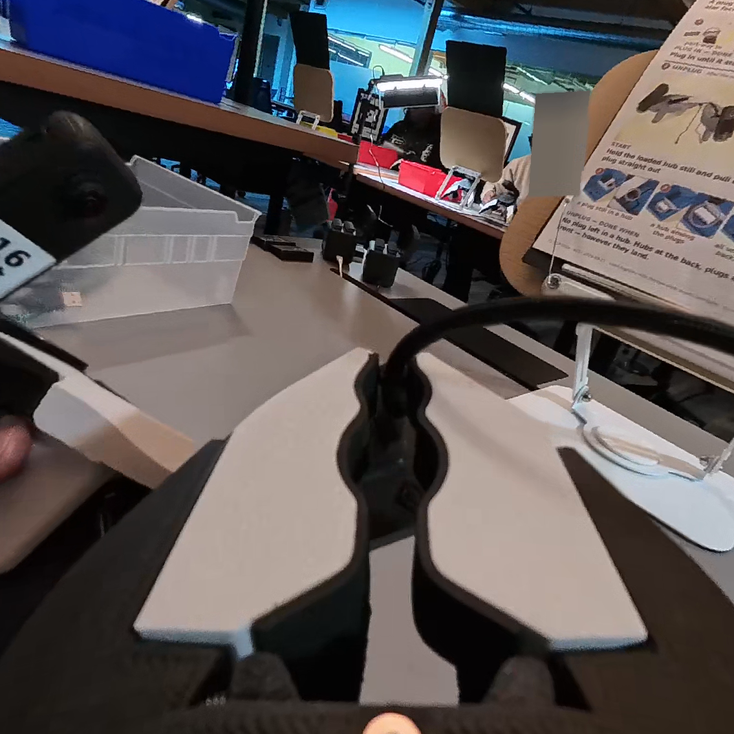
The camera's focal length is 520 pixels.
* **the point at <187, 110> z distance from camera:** 0.75 m
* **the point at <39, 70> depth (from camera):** 0.63 m
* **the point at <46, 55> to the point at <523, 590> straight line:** 0.92 m
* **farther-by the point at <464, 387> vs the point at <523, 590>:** 0.04 m
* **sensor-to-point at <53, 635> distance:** 0.06 m
